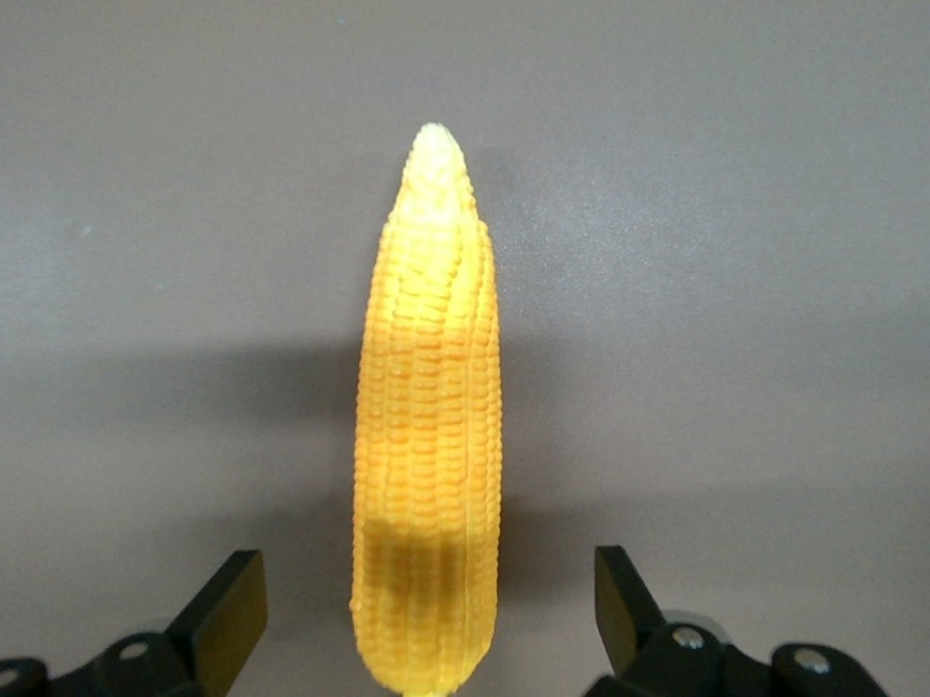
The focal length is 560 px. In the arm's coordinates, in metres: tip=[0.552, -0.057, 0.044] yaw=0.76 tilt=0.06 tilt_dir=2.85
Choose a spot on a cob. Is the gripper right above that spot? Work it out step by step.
Cob: at (427, 427)
Going straight down, the gripper lands at: (432, 550)
Error right in the image: about -0.001 m
Error up in the image: about 0.037 m
Image right, in the arm's axes = (cos(yaw), sin(yaw)) = (cos(0.76), sin(0.76)) = (0.725, 0.689)
Image up, in the arm's axes = (-sin(yaw), cos(yaw)) = (-0.689, 0.725)
Move = error right * image right + error up * image up = -0.001 * (0.725, 0.689) + 0.037 * (-0.689, 0.725) = (-0.026, 0.026) m
New position = tip + move = (0.552, -0.057) + (-0.026, 0.026) = (0.526, -0.031) m
Distance to move = sqrt((-0.026)^2 + 0.026^2) = 0.037 m
Lined up (within 0.02 m)? 0.037 >= 0.02, so no
